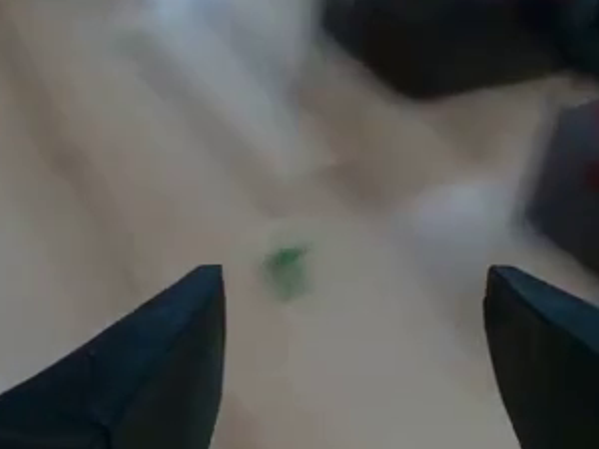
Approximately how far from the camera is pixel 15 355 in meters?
0.241

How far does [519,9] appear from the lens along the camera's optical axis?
1.327ft

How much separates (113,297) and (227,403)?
0.066 metres

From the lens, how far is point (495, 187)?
36.8cm

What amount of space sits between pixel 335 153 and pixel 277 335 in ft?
0.439

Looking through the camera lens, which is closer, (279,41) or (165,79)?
(165,79)

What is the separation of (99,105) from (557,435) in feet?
1.070

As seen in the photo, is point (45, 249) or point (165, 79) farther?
point (165, 79)

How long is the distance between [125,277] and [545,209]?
205 millimetres

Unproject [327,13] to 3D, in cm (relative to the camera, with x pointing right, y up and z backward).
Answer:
(2.0, 14.9, -45.0)

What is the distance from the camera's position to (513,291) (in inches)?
3.73

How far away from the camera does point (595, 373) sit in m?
0.075

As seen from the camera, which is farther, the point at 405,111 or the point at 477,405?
the point at 405,111

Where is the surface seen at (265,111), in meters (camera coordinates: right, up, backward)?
(-0.020, 0.068, -0.386)

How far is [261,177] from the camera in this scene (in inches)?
13.34

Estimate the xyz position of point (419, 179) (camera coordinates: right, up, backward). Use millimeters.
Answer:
(66, 25, -360)

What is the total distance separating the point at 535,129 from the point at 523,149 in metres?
0.030

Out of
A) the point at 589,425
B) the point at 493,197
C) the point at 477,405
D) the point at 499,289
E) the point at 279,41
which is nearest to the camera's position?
the point at 589,425

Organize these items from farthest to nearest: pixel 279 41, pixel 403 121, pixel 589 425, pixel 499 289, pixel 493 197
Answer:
pixel 279 41 → pixel 403 121 → pixel 493 197 → pixel 499 289 → pixel 589 425

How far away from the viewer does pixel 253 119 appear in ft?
1.234

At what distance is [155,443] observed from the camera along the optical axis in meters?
0.072

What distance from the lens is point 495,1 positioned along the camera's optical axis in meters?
0.387

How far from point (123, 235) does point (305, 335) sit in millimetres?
94
